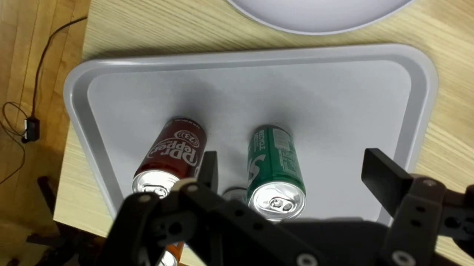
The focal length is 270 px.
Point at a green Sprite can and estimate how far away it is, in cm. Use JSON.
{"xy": [276, 159], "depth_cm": 26.3}
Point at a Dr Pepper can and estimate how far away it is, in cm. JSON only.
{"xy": [176, 149], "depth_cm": 27.1}
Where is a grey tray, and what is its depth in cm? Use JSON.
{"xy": [333, 60], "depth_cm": 28.2}
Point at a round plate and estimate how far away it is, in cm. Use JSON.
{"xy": [322, 16], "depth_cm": 26.4}
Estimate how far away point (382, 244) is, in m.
0.078
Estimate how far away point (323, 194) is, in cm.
37.8
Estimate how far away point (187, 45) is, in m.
0.293
